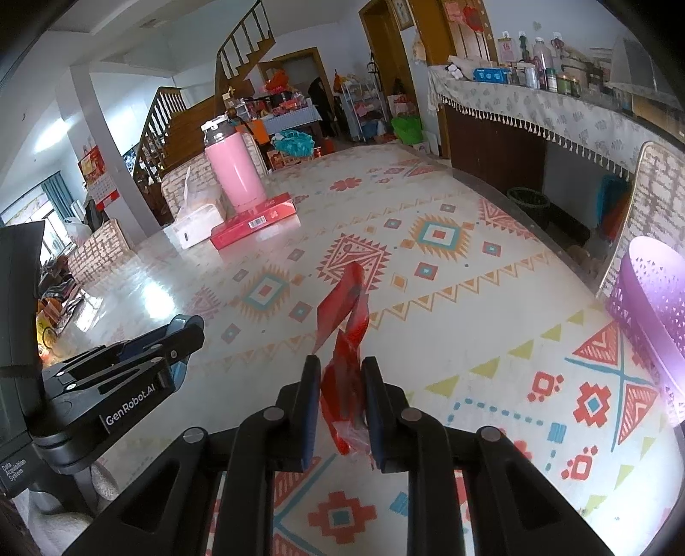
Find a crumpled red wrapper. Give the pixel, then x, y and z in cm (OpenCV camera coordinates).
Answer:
(347, 342), at (0.4, 2.1, 11.5)

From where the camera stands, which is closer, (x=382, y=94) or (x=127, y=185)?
(x=127, y=185)

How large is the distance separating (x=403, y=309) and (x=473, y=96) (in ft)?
4.45

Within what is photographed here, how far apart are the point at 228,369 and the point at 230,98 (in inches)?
124.33

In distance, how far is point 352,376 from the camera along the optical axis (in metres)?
0.11

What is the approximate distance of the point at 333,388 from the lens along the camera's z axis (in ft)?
0.34

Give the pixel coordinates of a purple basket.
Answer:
(651, 300)

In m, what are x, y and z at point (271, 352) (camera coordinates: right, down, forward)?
(-0.053, 0.046, 0.203)

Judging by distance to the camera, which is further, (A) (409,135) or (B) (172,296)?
(A) (409,135)

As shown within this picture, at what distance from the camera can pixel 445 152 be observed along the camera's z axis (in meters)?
2.31

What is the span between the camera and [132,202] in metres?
2.10

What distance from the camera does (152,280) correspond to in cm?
38.2

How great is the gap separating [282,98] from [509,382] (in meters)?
3.40

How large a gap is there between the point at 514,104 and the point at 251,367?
125.8 centimetres

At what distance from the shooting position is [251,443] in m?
0.06

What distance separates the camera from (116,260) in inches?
23.90

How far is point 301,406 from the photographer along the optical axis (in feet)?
0.27

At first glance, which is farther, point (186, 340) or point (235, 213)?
point (235, 213)

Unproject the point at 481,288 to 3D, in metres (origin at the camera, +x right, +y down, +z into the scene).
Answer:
(0.115, -0.005, 0.189)
